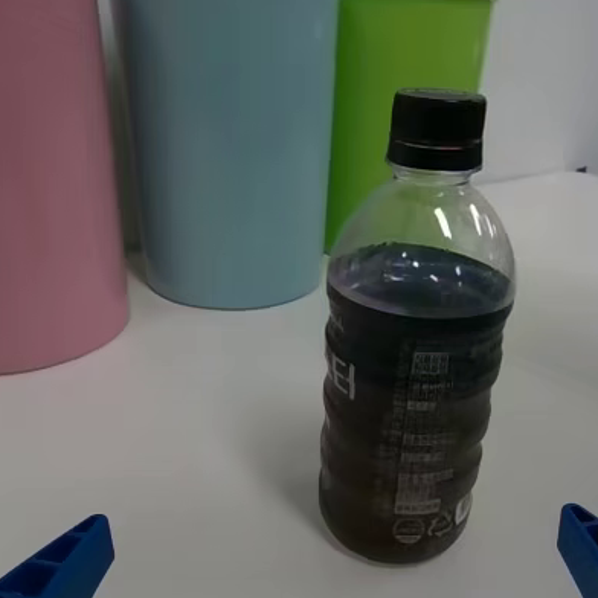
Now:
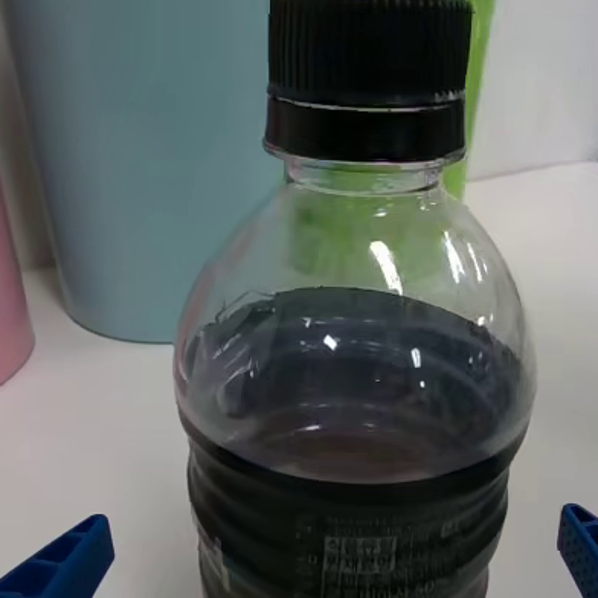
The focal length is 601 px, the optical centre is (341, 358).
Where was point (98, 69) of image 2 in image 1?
[198, 101]
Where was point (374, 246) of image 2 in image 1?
[436, 211]
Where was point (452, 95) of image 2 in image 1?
[476, 140]
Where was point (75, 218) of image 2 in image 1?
[169, 212]
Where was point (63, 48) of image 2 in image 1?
[173, 85]
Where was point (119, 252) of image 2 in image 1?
[202, 238]
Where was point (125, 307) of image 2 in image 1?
[203, 281]
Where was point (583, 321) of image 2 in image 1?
[557, 295]
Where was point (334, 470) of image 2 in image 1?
[421, 314]
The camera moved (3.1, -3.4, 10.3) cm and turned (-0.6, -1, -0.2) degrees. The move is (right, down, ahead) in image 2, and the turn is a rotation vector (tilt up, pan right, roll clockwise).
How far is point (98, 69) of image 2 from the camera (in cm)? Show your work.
Match in image 1: (198, 101)
Lens distortion: small
Corrected for the turn = (198, 101) rotated by (0.6, 1, 0.2) degrees = (209, 94)
Shift in x = 209 - 98 = 111 px
Pixels from centre = 209 - 341 = -132 px
Depth = (focal length * move right - pixels from centre * move ahead) / shift = (601 * 3.1 - (-132) * 10.3) / 111 = (1863.1 - (-1359.6)) / 111 = 3222.7 / 111 = 29.0 cm
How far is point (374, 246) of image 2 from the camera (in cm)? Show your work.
Match in image 1: (436, 211)
Lens distortion: small
Corrected for the turn = (436, 211) rotated by (0.6, 1, 0.2) degrees = (448, 204)
Shift in x = 448 - 374 = 74 px
Pixels from centre = 448 - 341 = 107 px
Depth = (focal length * move right - pixels from centre * move ahead) / shift = (601 * 3.1 - 107 * 10.3) / 74 = (1863.1 - 1102.1) / 74 = 761 / 74 = 10.3 cm
